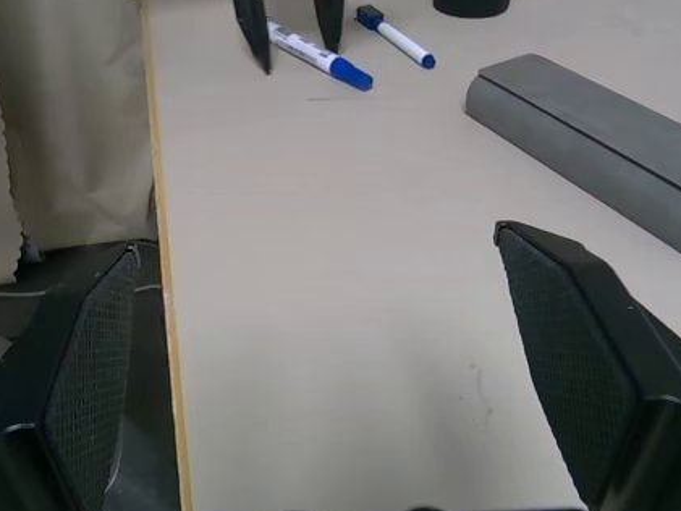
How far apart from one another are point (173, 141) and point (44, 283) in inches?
43.44

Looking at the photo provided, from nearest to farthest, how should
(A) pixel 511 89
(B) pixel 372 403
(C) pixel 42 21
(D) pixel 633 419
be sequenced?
(D) pixel 633 419 < (B) pixel 372 403 < (A) pixel 511 89 < (C) pixel 42 21

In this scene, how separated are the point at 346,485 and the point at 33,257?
1317 mm

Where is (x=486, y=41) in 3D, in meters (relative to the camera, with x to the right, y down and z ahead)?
(0.107, -0.159, 0.477)

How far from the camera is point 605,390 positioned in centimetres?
9.2

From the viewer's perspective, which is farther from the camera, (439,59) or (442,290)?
(439,59)

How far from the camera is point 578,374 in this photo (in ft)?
0.33

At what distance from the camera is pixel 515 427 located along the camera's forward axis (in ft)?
0.77

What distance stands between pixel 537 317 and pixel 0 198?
128.5cm

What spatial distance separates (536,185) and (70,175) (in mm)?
1131

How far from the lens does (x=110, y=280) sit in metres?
0.11

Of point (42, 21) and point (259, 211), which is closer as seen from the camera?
point (259, 211)

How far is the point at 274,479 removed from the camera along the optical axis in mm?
214

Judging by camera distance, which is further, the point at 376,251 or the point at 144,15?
the point at 144,15

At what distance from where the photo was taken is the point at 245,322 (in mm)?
266

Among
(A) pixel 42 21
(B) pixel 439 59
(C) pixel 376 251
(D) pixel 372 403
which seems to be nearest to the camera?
(D) pixel 372 403

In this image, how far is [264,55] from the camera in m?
0.43

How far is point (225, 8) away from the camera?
0.53m

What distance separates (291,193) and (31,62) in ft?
3.22

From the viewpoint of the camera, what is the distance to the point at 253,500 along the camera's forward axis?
0.21 m

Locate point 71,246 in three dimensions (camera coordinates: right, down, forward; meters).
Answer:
(-0.604, -0.019, 1.376)

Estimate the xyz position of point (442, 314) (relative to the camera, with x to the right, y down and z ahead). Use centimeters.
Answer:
(4.2, 2.4, 27.3)

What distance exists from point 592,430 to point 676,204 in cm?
23.7
